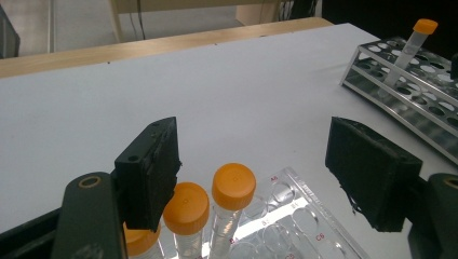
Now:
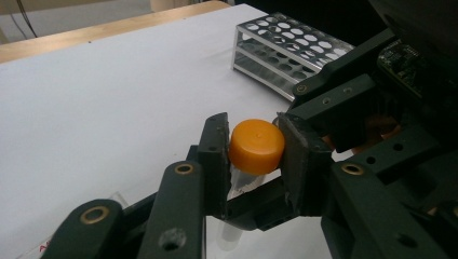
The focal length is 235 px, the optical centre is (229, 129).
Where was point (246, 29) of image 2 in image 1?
[368, 49]
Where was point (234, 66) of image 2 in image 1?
[344, 82]
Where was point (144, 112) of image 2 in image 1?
[265, 110]
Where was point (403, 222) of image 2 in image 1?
on the gripper
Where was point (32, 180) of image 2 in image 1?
[186, 148]
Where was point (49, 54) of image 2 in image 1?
[186, 51]
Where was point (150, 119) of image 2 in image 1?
[270, 117]
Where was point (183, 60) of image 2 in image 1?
[294, 70]
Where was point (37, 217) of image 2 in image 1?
[193, 176]
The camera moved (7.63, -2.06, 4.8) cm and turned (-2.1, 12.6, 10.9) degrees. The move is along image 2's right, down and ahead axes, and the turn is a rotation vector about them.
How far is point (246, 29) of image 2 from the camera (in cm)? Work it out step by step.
In image 1: (368, 49)
Lens distortion: small
Without the rotation = (368, 49) rotated by (2.1, -12.6, -10.9) degrees = (291, 29)
Shift in x = 291 - 246 = 45 px
Pixels from centre = 291 - 229 = 62 px
Depth = (focal length * move right - pixels from centre * move ahead) / shift = (235 * 7.63 - 62 * 4.8) / 45 = (1793.05 - 297.6) / 45 = 1495.45 / 45 = 33.2 cm
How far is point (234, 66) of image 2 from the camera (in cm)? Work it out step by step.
In image 1: (344, 82)
Lens distortion: small
Without the rotation = (344, 82) rotated by (2.1, -12.6, -10.9) degrees = (276, 62)
Shift in x = 276 - 234 = 42 px
Pixels from centre = 276 - 229 = 47 px
Depth = (focal length * move right - pixels from centre * move ahead) / shift = (235 * 7.63 - 47 * 4.8) / 42 = (1793.05 - 225.6) / 42 = 1567.45 / 42 = 37.3 cm
